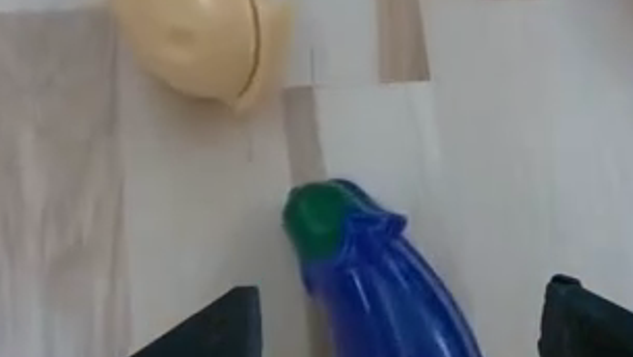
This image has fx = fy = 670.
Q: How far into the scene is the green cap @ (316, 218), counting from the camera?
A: It's about 16.5 centimeters away.
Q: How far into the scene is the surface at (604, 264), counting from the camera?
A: It's about 19.2 centimeters away.
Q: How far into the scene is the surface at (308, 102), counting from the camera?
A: It's about 19.3 centimeters away.
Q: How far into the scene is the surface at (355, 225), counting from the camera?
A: It's about 16.1 centimeters away.
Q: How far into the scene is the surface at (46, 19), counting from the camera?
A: It's about 18.9 centimeters away.
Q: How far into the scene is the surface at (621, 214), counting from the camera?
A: It's about 19.7 centimeters away.
